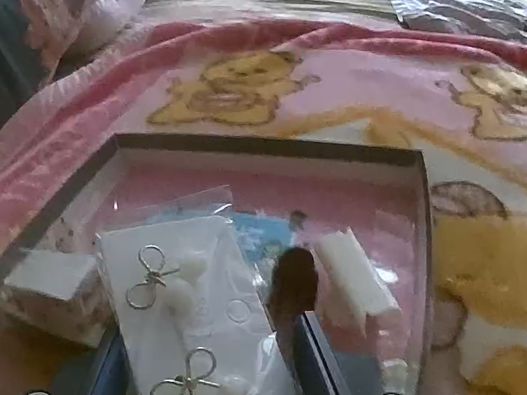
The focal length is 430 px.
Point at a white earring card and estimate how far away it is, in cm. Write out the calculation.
Pixel: (198, 323)
Endpoints: (127, 353), (266, 312)
Apparent span = sqrt((266 - 127)^2 + (353 - 312)^2) = 145 px
Real span ≈ 3.8 cm
Depth = focal length * real span / apparent span = 430 * 3.8 / 145 = 11.3 cm
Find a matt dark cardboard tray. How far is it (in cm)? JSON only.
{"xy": [261, 148], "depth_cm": 38.3}
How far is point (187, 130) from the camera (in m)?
0.483
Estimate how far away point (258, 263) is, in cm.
30.6
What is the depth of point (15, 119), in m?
0.538
